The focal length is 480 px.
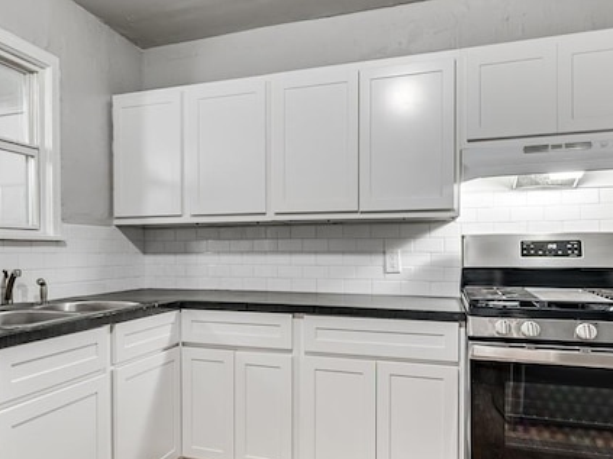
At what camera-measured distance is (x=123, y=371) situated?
203 cm

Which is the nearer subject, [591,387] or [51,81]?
[591,387]

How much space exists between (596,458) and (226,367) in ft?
5.30

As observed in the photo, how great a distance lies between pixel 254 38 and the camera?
10.1 feet

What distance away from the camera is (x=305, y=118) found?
259 cm

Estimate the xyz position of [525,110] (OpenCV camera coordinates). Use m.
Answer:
(1.01, -0.54, 2.28)

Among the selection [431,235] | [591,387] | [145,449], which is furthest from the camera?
[431,235]

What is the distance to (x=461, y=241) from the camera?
263cm

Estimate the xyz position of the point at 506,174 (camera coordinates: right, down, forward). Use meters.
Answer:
(0.91, -0.25, 2.23)

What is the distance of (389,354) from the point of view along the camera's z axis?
84.3 inches

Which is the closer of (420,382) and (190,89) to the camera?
(420,382)

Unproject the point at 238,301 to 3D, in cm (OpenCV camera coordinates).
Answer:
(-34, 37, 238)

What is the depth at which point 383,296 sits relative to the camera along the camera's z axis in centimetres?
267

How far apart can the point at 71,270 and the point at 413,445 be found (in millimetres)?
1994

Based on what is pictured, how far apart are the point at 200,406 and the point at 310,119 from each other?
160 cm

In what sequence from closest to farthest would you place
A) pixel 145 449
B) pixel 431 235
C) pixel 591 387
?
pixel 591 387
pixel 145 449
pixel 431 235

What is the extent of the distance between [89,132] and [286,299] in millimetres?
1530

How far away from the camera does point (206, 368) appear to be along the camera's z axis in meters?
2.40

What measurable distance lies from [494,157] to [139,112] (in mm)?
2025

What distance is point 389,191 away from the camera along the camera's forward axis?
2450 millimetres

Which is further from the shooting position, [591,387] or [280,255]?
[280,255]

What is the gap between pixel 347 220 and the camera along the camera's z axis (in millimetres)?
2733

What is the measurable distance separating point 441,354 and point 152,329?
1326mm
